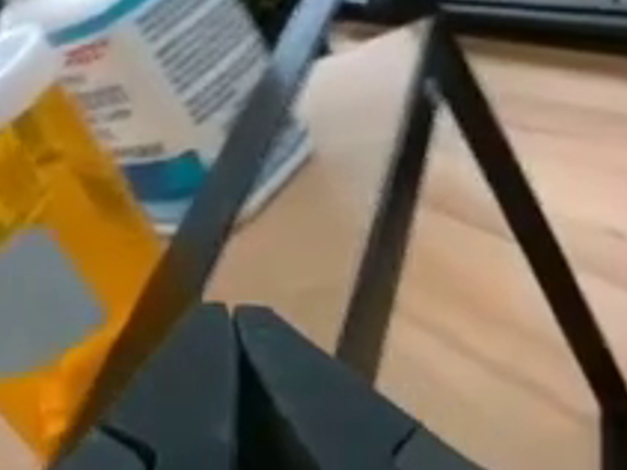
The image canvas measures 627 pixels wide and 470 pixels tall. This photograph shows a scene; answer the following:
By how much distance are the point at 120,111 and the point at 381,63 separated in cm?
8.0

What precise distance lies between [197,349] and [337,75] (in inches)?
6.70

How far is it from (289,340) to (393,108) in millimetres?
142

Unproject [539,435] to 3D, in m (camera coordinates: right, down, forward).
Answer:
(0.069, 0.063, 0.327)

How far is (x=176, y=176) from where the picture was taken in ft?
0.672

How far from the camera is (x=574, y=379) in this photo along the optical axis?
1.117ft

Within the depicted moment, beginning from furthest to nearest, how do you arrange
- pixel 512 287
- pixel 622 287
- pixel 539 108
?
pixel 539 108, pixel 512 287, pixel 622 287

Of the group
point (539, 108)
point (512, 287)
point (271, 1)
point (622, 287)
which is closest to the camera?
point (622, 287)

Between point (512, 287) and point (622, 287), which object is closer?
point (622, 287)

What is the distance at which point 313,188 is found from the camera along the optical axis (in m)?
0.212

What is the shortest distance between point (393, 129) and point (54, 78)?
90mm

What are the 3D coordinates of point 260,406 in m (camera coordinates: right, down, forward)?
(-0.005, 0.015, 0.087)

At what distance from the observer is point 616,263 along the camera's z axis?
379 millimetres

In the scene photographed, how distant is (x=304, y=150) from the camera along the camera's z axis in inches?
8.84

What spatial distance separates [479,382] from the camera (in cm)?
36.0

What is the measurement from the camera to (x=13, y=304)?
142 millimetres

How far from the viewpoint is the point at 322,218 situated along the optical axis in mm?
202

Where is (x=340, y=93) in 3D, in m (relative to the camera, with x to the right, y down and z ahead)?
(0.006, -0.036, 0.245)

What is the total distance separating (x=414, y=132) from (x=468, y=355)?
0.166 m

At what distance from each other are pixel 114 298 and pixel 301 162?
0.079 m

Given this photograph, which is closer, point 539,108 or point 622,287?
point 622,287

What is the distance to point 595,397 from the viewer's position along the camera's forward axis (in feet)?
1.060
